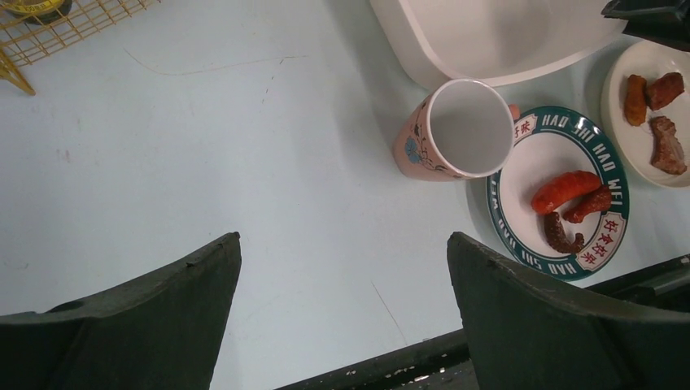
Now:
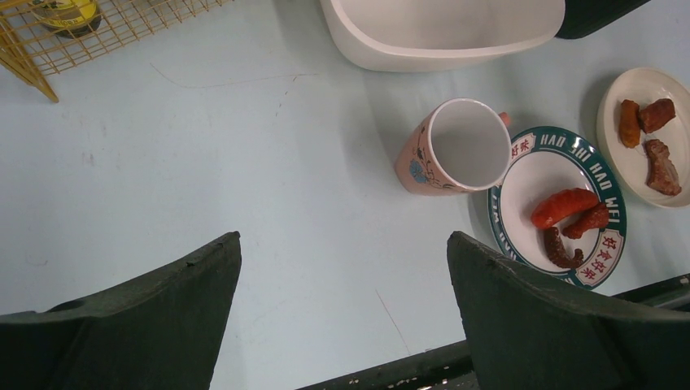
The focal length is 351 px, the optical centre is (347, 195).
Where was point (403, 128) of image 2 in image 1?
[401, 110]
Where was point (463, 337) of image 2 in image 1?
[461, 328]
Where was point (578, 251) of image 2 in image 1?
[578, 235]
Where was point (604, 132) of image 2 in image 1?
[608, 110]
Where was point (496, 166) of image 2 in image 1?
[498, 152]
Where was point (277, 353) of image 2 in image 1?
[273, 347]
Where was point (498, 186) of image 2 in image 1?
[498, 171]
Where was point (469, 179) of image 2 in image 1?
[468, 166]
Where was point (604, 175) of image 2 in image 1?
[607, 155]
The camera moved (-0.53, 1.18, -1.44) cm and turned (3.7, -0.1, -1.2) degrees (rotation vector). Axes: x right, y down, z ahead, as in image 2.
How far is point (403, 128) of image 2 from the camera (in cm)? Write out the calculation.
Same point in image 1: (401, 110)
Lens distortion: small
Without the rotation = (401, 110) rotated by (-3.7, 0.1, 1.2) degrees = (402, 135)
Parallax in y = 135 - 128 = 7 px, too small to triangulate
Depth ≈ 39.7 cm
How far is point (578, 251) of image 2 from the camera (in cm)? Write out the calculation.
Same point in image 1: (578, 235)
Lens distortion: small
Without the rotation = (578, 235) rotated by (-3.7, 0.1, 1.2) degrees = (580, 263)
Parallax in y = 263 - 251 = 12 px
Pixels from centre = 263 - 195 = 68 px
Depth = (focal length × move down - pixels from centre × move ahead) / parallax = (351 × 1.18 - 68 × (-1.44)) / 12 = (414.18 - (-97.92)) / 12 = 512.1 / 12 = 42.7 cm
